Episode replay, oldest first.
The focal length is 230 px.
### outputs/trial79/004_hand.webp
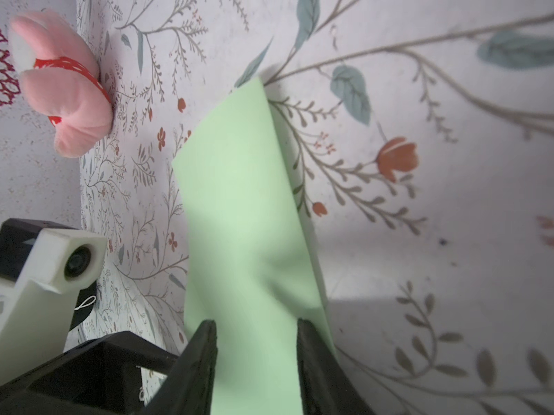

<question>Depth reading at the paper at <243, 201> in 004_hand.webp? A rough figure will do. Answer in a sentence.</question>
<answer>Seen from the camera, the paper at <243, 201> in 004_hand.webp lies at a depth of 12cm.</answer>
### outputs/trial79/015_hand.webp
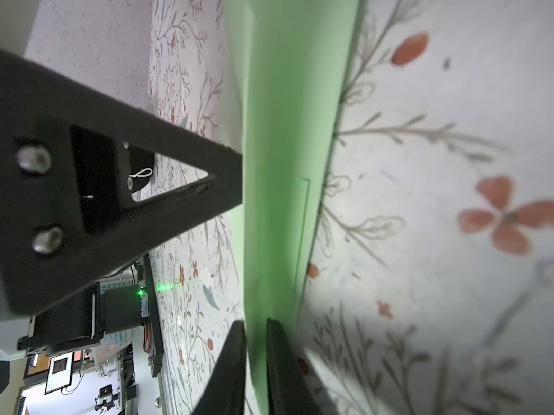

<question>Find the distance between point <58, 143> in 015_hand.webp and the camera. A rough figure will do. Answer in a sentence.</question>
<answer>Point <58, 143> in 015_hand.webp sits 6cm from the camera.</answer>
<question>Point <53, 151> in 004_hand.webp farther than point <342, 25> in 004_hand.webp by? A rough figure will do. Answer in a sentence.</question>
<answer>Point <53, 151> in 004_hand.webp is farther from the camera than point <342, 25> in 004_hand.webp by 37cm.</answer>
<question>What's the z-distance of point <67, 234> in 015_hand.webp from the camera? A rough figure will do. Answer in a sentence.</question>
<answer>Point <67, 234> in 015_hand.webp lies at roughly 6cm from the camera.</answer>
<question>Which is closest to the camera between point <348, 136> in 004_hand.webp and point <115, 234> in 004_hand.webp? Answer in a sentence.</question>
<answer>Of the two, point <348, 136> in 004_hand.webp and point <115, 234> in 004_hand.webp, the one nearest the camera is point <348, 136> in 004_hand.webp.</answer>
